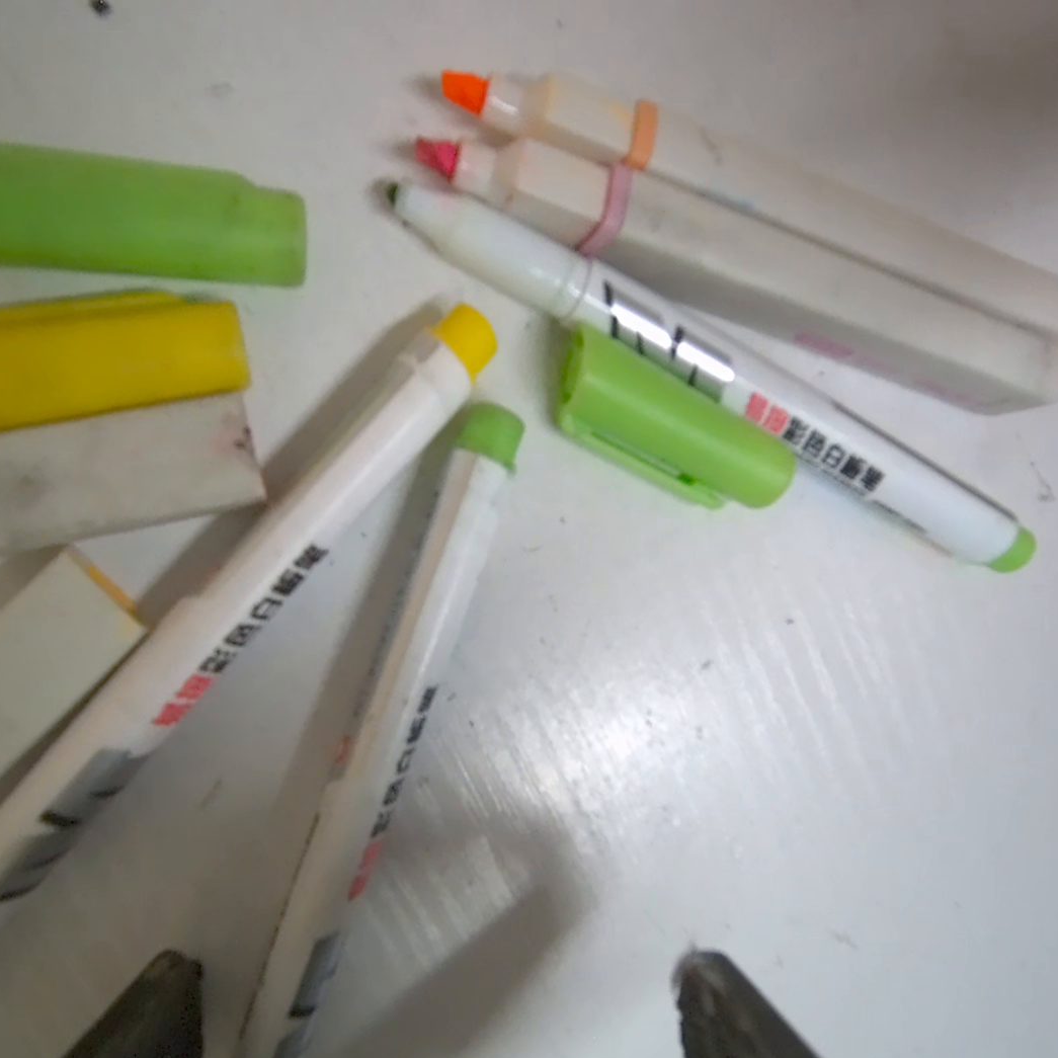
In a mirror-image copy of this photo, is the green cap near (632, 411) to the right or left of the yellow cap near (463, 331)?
Left.

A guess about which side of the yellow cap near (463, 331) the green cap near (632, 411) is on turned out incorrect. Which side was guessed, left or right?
Left.

